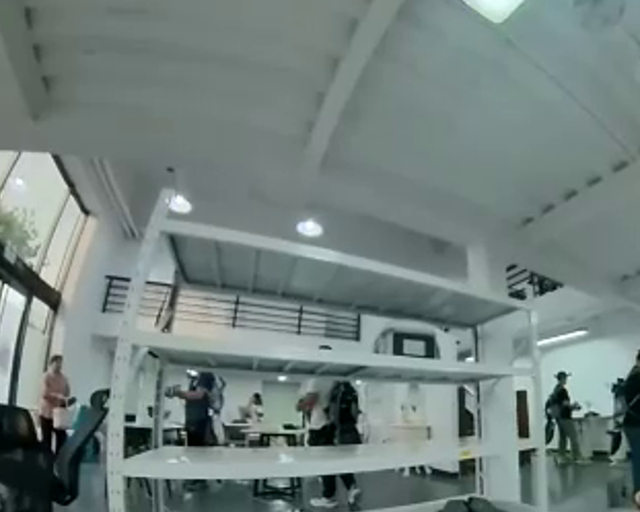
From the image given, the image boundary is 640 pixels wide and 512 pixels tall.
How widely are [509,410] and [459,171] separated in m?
1.774

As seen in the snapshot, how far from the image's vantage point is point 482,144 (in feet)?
6.262

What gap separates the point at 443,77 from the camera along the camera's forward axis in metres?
1.604

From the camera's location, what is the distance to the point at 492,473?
149.5cm

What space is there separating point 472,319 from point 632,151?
1.679 meters

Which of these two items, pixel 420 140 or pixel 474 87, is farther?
pixel 420 140

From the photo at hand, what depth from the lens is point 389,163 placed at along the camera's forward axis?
7.448ft

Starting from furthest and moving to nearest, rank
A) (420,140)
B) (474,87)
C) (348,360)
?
(420,140), (474,87), (348,360)

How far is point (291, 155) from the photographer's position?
222.2 cm

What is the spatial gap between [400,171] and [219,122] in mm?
1253

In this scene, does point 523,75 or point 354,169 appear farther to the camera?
point 354,169

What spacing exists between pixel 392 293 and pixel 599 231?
2295 mm

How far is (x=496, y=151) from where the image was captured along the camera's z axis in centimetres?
191.2

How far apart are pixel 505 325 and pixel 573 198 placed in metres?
1.218

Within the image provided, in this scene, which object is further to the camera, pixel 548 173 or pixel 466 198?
pixel 466 198

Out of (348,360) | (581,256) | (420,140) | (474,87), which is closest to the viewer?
(348,360)

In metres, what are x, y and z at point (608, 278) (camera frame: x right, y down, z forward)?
(3.381, 0.053, 2.721)

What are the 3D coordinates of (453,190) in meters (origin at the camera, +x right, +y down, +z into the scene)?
(0.999, -0.562, 2.363)

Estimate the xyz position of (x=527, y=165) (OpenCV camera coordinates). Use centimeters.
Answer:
(137.7, -73.6, 192.3)

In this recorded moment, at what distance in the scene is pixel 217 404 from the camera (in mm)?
3704

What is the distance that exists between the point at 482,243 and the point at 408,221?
0.637 meters

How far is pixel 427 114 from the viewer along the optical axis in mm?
1841

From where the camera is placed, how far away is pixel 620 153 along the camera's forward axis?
4.964 ft
